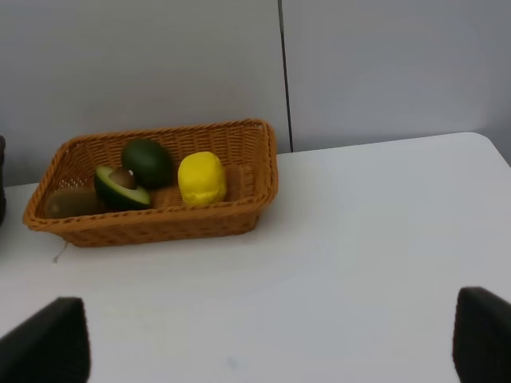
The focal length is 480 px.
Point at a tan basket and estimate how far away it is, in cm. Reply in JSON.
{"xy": [160, 224], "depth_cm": 54.8}
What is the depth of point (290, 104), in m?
0.69
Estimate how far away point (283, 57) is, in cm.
63.7
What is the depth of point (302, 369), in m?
0.43
